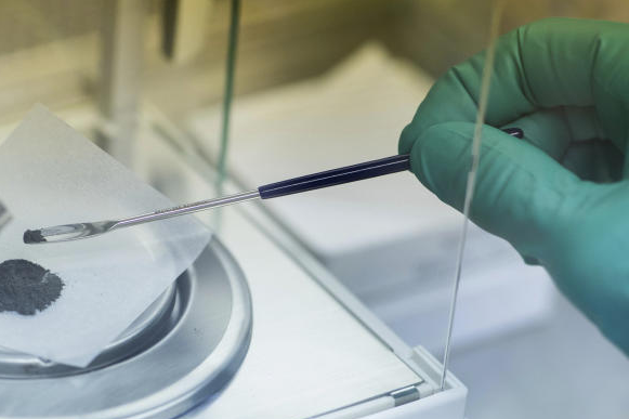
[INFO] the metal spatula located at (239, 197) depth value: 58 centimetres
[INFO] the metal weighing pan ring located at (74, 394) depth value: 55 centimetres
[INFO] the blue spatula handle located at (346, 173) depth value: 59 centimetres
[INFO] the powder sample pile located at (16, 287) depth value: 57 centimetres
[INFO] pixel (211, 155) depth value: 70 centimetres
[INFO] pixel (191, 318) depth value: 58 centimetres
